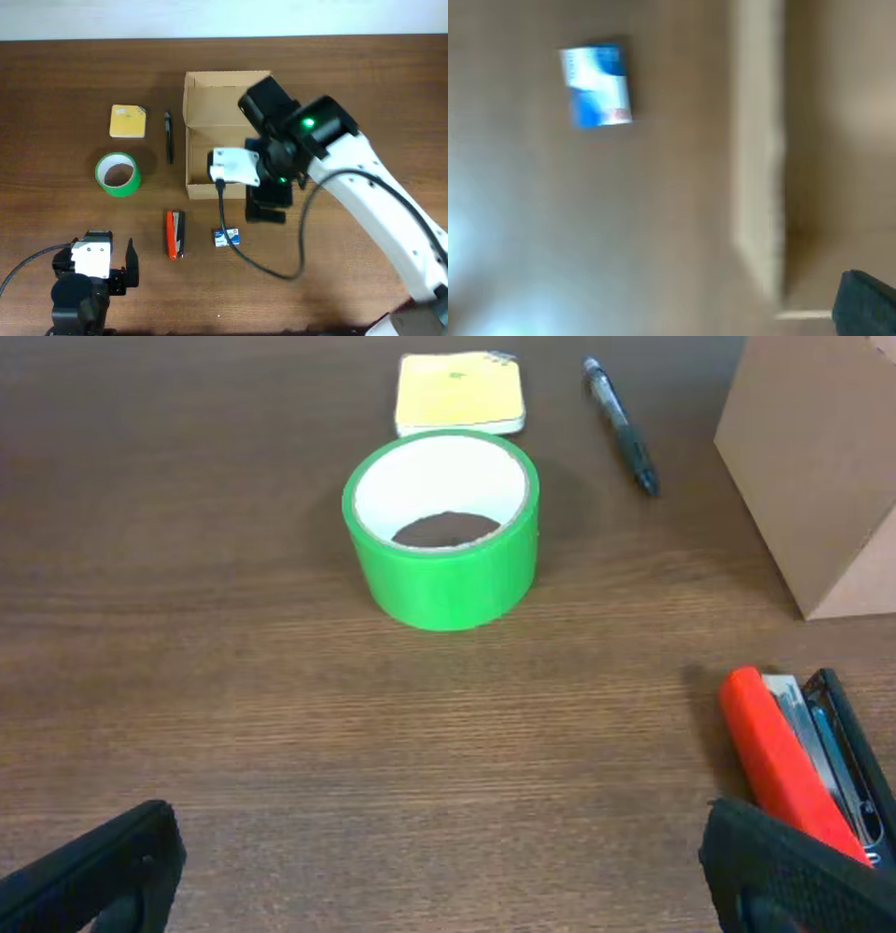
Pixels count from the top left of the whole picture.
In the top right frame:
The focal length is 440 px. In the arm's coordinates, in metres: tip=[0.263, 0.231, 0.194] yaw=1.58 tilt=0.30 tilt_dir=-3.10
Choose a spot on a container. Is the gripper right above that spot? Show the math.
Container: pixel (879, 90)
Spot straight below the gripper: (634, 141)
Gap right in the image ≈ 0.163 m
Gap up in the image ≈ 0.037 m
Image right, in the arm's axes = (cos(yaw), sin(yaw)) = (cos(1.58), sin(1.58)) = (-0.009, 1.000)
Image up, in the arm's axes = (-sin(yaw), cos(yaw)) = (-1.000, -0.009)
Move = gap right × image right + gap up × image up = 0.163 × (-0.009, 1.000) + 0.037 × (-1.000, -0.009) = (-0.038, 0.163) m
New position = tip + move = (0.263, 0.231) + (-0.038, 0.163) = (0.225, 0.394) m
Length of the move = √((-0.038)² + 0.163²) = 0.167 m
Lined up (within 0.02 m)? 0.167 ≥ 0.02, so no
